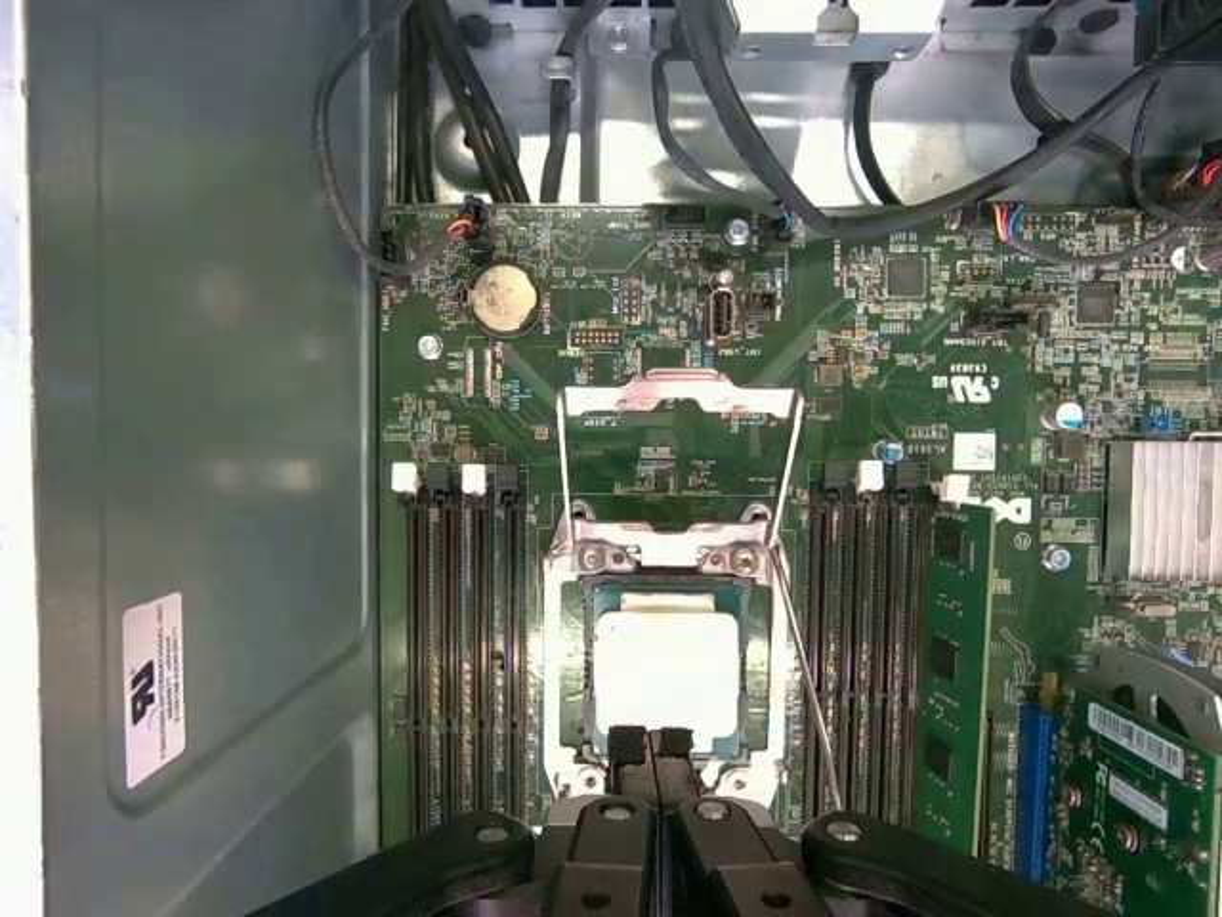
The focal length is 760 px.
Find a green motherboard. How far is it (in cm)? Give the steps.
Pixel: (913, 409)
Endpoints: (380, 544), (1174, 567)
Size in pixels = sqrt((1174 - 380)**2 + (567 - 544)**2) = 794 px
True size ~ 24.0 cm
Distance from the camera = focal length * true size / size in pixels = 760 * 24.0 / 794 = 23.0 cm
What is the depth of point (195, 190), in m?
0.142
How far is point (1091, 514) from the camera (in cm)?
23.2
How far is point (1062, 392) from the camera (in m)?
0.231
